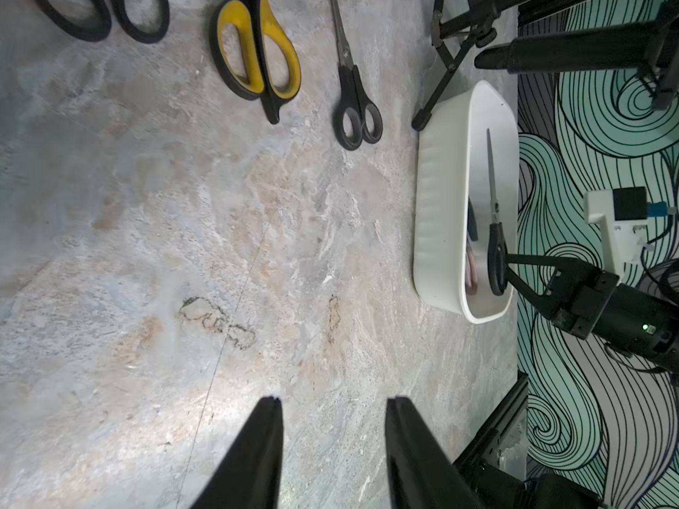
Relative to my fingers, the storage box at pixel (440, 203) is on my right.
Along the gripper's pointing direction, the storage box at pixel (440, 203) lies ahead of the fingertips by 246 mm.
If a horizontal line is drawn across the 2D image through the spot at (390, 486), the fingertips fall above it.
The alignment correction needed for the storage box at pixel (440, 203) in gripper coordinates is 112 mm to the right and 31 mm down.
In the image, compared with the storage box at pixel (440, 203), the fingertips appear lower.
